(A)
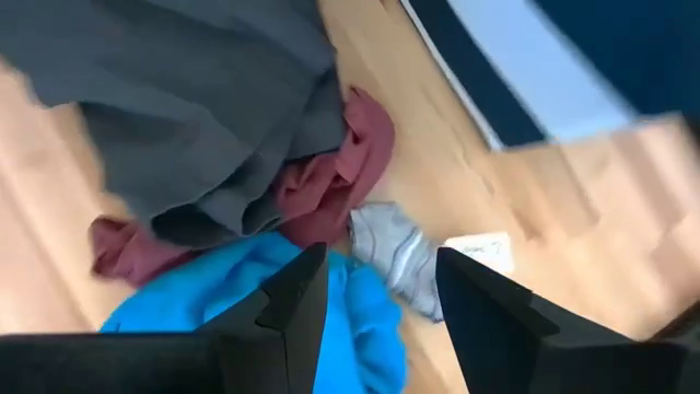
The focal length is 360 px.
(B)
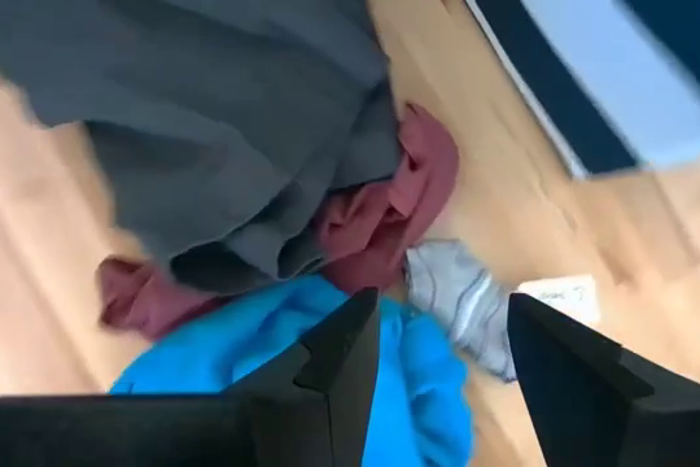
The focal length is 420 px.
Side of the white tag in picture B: right.
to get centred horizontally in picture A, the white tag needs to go left.
